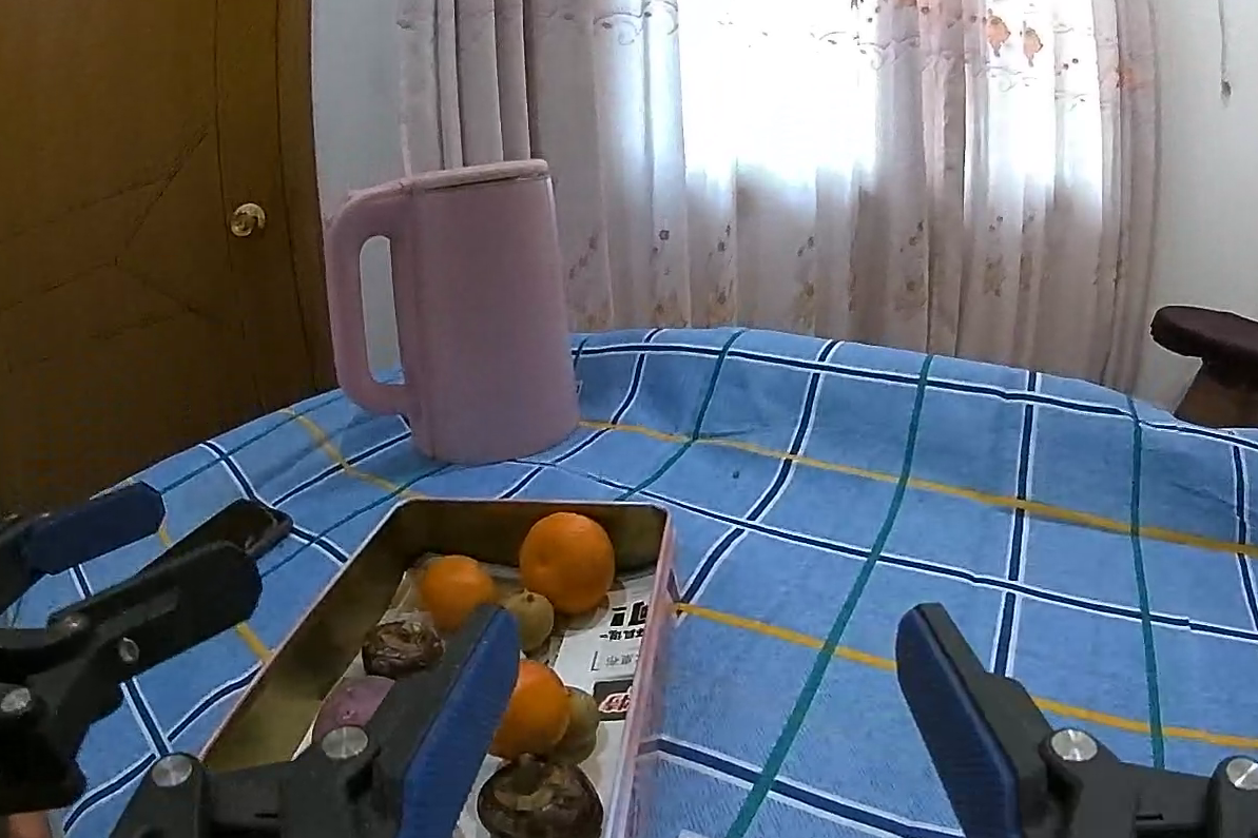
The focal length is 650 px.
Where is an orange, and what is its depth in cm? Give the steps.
Location: (565, 550)
Opposite edges: (528, 532), (609, 588)
Size in the image = √((609 - 528)² + (588 - 532)²) = 98 px
Real size ≈ 4.6 cm
Distance = focal length · real size / size in the image = 650 · 4.6 / 98 = 30.5 cm
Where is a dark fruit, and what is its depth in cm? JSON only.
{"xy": [541, 806], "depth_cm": 18.0}
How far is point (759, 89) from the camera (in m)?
1.150
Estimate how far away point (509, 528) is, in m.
0.323
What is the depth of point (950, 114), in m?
1.330
